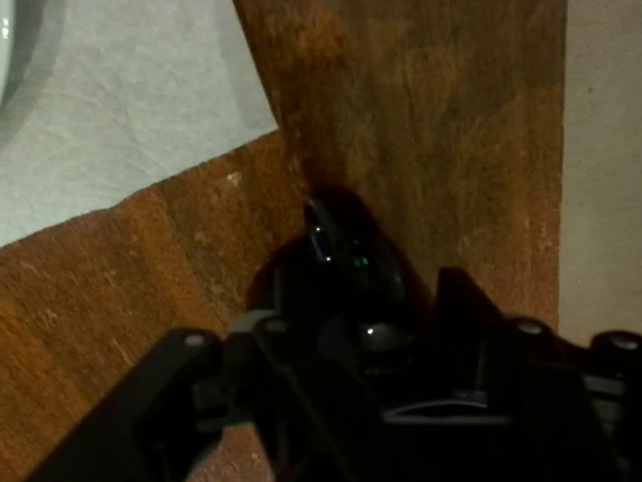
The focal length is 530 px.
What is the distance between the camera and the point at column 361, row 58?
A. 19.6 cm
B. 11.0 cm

A

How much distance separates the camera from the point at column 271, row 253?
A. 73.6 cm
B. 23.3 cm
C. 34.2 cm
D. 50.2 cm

B

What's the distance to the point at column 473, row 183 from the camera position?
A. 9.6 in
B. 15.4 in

A

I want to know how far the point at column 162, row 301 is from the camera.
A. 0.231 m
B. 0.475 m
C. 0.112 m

A

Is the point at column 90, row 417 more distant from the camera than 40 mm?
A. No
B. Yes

B

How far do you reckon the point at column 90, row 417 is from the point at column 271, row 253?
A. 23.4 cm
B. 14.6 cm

B

